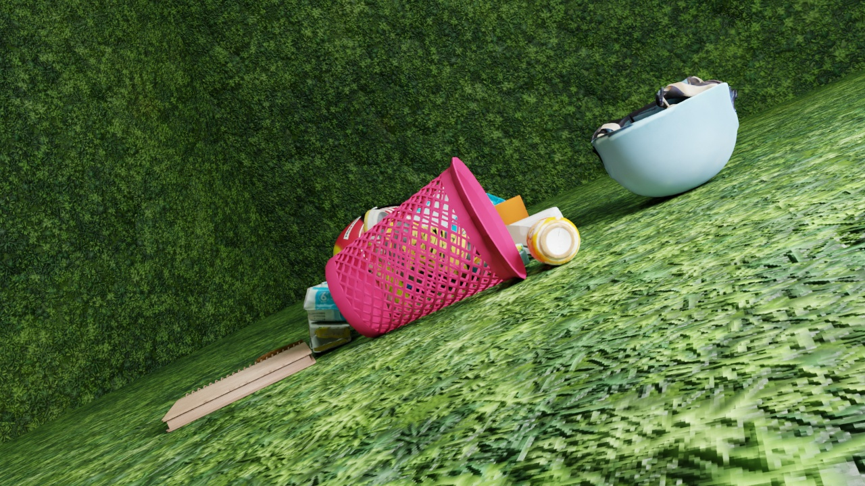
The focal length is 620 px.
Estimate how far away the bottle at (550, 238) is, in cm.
82.8
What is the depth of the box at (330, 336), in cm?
101.8
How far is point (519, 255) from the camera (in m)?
0.933
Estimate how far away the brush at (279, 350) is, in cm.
109.6
